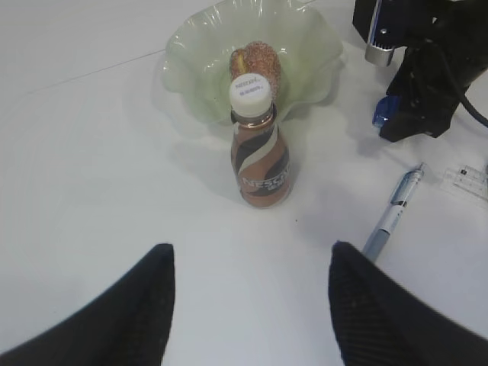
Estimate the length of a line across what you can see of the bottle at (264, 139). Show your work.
Real size ≈ 4.6 cm
Endpoints: (233, 141), (284, 139)
Size in pixels = √((284 − 233)² + (141 − 139)²) = 51 px
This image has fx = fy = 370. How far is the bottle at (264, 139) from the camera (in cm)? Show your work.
Depth = focal length × real size / size in pixels = 370 × 4.6 / 51 = 33.4 cm
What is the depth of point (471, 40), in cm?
28.5
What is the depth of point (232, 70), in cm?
44.3
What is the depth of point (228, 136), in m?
0.460
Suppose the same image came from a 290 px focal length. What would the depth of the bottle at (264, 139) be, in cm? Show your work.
Depth = focal length × real size / size in pixels = 290 × 4.6 / 51 = 26.2 cm
